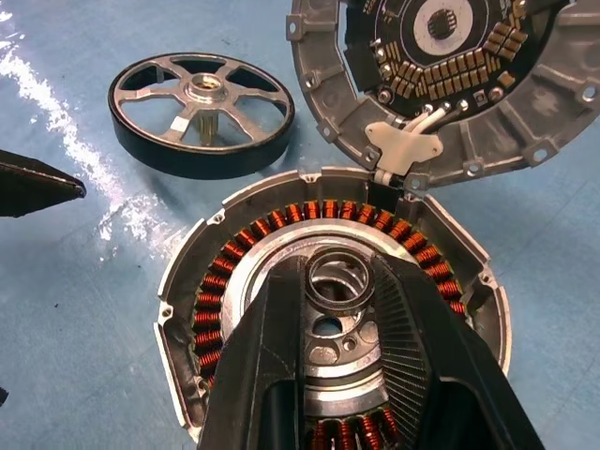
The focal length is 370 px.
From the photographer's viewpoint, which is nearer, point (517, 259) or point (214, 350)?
point (214, 350)

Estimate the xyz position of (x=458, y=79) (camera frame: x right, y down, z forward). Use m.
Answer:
(0.049, -0.043, 0.109)

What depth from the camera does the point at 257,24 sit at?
26.5 centimetres

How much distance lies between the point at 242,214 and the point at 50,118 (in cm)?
17.5

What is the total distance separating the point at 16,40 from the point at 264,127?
0.24m

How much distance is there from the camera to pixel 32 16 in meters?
0.31

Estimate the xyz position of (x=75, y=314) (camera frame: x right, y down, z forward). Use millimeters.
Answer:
(-88, 36, 148)

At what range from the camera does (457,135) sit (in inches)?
4.43

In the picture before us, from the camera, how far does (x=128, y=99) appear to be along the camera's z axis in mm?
170

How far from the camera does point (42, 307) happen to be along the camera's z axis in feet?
0.49

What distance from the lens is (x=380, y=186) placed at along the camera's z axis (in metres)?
0.13

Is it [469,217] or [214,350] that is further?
[469,217]

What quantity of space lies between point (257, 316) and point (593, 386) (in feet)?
0.38

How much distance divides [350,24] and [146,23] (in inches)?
9.09

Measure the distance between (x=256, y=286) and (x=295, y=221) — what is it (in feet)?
0.09

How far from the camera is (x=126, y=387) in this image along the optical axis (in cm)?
13.0

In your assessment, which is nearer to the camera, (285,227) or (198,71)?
(285,227)

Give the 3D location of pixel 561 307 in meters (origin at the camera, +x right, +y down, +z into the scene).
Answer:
(0.095, 0.030, 0.131)

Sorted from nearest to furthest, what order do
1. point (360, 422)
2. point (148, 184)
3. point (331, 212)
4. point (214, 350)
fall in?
point (360, 422) < point (214, 350) < point (331, 212) < point (148, 184)

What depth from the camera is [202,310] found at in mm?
114

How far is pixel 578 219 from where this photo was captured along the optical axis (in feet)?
0.49

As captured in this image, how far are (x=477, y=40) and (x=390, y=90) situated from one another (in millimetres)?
28

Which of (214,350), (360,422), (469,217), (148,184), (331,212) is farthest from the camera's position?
(148,184)
